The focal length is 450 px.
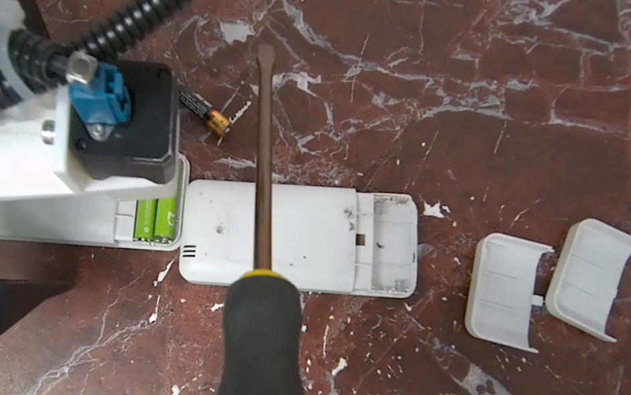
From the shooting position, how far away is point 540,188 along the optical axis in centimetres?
28.8

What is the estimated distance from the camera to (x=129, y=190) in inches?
5.80

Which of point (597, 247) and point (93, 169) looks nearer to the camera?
point (93, 169)

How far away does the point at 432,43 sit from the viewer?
0.302m

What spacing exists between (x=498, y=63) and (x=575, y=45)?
0.162ft

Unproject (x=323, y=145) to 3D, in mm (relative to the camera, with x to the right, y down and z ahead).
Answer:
(2, -27, 277)

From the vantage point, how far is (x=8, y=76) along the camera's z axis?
11.9 cm

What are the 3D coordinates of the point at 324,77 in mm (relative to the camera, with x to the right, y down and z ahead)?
(3, -67, 288)

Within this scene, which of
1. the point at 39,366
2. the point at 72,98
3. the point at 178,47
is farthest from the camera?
the point at 178,47

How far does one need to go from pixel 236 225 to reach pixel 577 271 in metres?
0.190

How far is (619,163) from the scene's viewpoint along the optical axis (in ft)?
0.978

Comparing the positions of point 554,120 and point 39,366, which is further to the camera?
point 554,120

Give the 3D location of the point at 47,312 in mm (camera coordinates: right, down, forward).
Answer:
(-151, 60, 231)

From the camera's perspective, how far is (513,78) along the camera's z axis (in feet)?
0.995

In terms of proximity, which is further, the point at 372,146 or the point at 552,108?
the point at 552,108

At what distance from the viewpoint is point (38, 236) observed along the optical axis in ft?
0.748

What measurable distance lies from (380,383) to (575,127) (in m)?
0.185

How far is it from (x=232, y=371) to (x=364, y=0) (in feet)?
0.888

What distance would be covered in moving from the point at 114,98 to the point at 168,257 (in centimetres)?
13.2

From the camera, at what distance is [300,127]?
277 millimetres

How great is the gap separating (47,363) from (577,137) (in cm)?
33.0

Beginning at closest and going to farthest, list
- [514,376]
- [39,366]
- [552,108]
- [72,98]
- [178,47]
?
[72,98] < [39,366] < [514,376] < [178,47] < [552,108]

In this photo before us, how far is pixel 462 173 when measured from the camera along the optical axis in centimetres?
28.4
